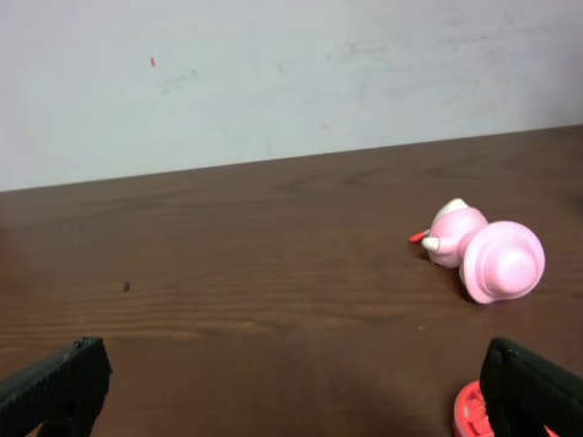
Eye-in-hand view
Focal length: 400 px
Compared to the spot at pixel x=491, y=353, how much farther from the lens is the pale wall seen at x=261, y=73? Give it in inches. The pale wall seen at x=261, y=73 is 18.1 inches farther back.
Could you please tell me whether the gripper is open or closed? The gripper is open.
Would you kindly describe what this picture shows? A dark brown wooden surface against a pale wall, with a pink rounded toy-like object on the right, a partly hidden red object at the lower right, and black gripper fingers at the edges.
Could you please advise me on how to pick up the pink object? Grip it gently around its rounded body, avoiding the small parts that stick out.
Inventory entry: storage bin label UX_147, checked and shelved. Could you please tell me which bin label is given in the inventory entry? The bin label is UX_147.
